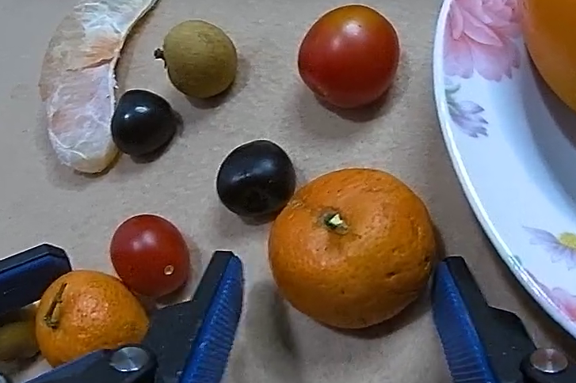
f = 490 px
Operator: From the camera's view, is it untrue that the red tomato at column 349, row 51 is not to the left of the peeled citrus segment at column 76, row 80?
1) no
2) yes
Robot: 1
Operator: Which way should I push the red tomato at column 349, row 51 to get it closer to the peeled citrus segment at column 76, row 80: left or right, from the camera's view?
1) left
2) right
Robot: 1
